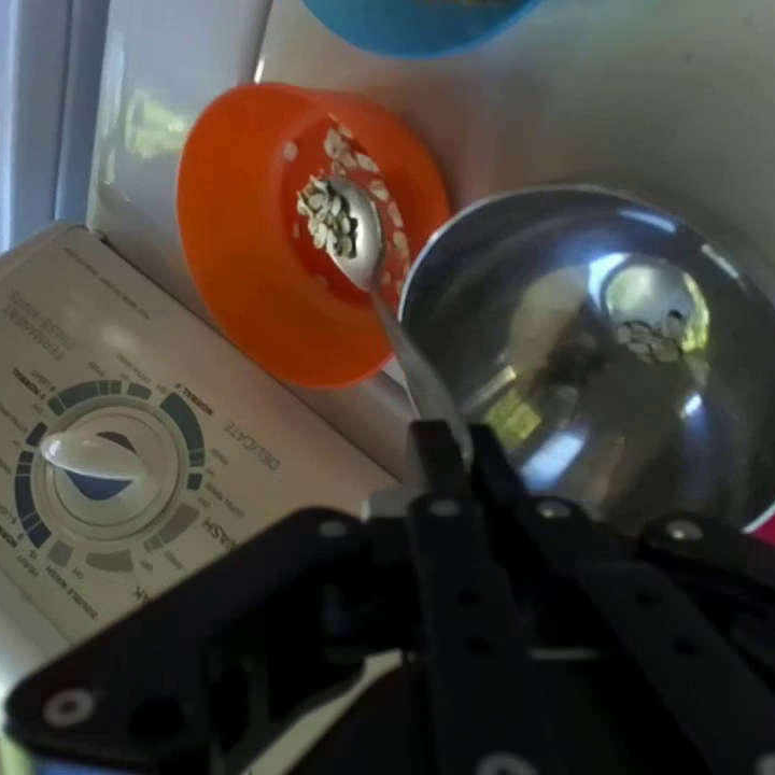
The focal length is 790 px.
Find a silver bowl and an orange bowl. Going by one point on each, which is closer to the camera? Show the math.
Silver bowl: at (597, 315), depth: about 25.9 cm
Orange bowl: at (292, 313), depth: about 35.1 cm
Compare the depths: 25.9 < 35.1
Closer: silver bowl
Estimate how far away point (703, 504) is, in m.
0.231
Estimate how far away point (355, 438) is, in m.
0.378
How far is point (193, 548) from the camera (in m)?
0.348
